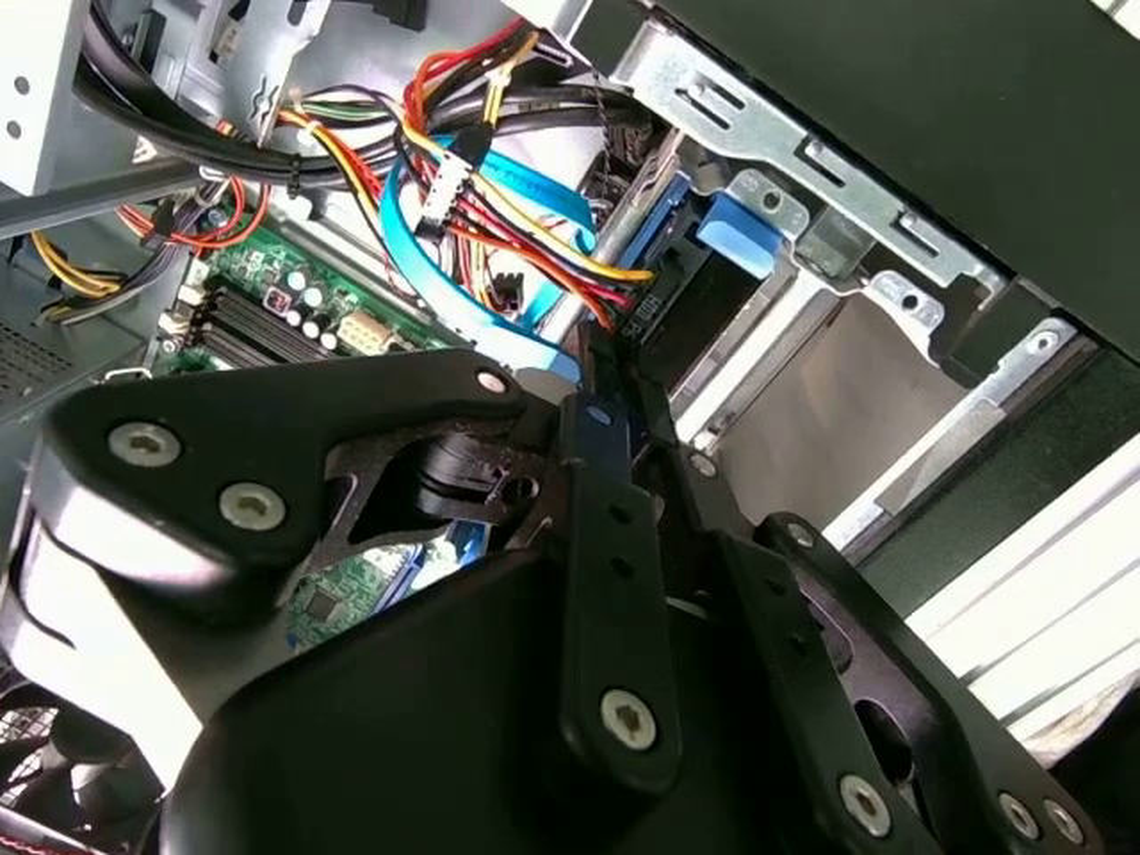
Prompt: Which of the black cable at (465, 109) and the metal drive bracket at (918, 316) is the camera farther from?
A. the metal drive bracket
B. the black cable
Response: B

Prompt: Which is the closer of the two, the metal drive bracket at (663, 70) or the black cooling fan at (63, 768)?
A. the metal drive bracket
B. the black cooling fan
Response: A

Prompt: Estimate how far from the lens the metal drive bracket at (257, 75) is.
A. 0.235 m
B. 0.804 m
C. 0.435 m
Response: A

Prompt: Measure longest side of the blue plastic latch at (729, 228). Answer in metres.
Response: 0.016 m

